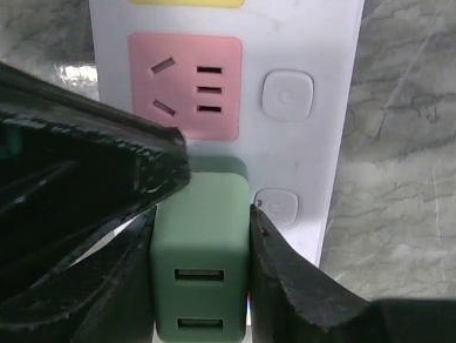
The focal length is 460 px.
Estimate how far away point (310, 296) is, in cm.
8.0
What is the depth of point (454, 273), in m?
0.204
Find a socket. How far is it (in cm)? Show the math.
Pixel: (185, 76)
Edge pixels: (132, 84), (239, 89)
Apparent span = √((239 - 132)² + (89 - 84)²) = 107 px
Physical span ≈ 3.3 cm
Depth = focal length × physical span / apparent span = 460 × 3.3 / 107 = 14.2 cm
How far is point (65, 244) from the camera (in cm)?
11.3
